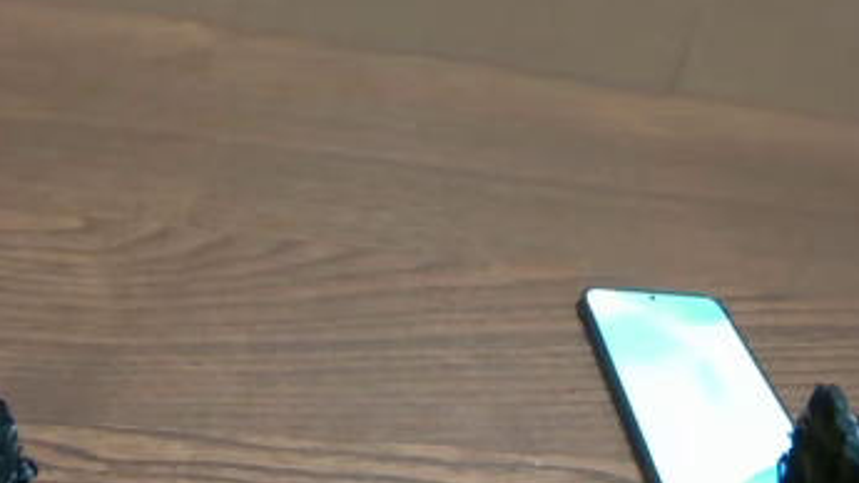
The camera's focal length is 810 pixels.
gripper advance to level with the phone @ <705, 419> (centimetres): 18.3
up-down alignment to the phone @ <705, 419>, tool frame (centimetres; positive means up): -17.2
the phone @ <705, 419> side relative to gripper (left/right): right
